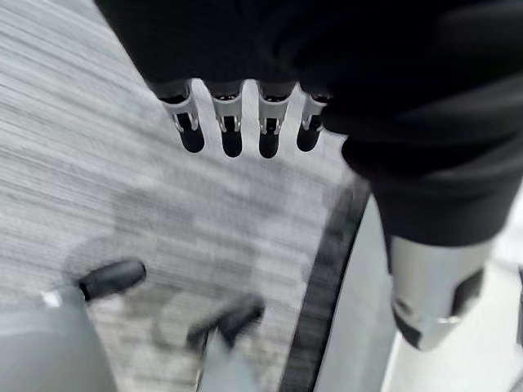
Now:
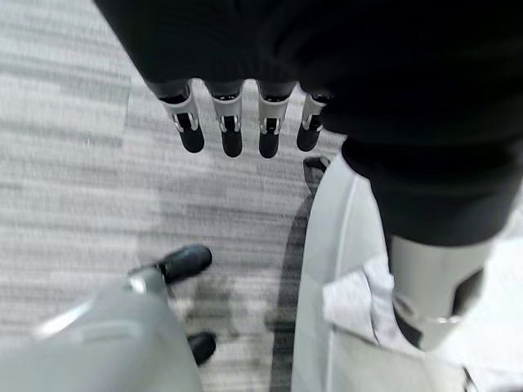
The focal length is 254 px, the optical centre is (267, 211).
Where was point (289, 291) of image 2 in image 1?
[327, 249]
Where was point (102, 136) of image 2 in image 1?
hidden
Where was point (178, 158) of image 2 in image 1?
hidden
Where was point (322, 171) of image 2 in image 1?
hidden
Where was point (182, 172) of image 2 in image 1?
hidden
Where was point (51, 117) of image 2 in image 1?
hidden
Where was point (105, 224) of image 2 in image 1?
hidden
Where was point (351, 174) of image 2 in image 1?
hidden
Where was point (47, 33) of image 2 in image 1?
out of view
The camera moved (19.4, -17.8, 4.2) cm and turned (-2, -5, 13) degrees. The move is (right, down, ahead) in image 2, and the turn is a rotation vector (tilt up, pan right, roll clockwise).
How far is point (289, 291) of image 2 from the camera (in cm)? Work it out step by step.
In image 1: (327, 249)
Lens distortion: small
Without the rotation = (327, 249) rotated by (2, 5, -13) degrees = (357, 224)
Parallax in x = 357 − 289 = 68 px
Pixels from centre = 357 − 267 = 90 px
Depth = (focal length × move right − pixels from centre × move ahead) / parallax = (254 × 19.4 − 90 × 4.2) / 68 = (4927.6 − 378) / 68 = 4549.6 / 68 = 66.9 cm
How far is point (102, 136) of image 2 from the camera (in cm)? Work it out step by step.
In image 1: hidden, so can't triangulate
Depth by eye ≈ 57.4 cm
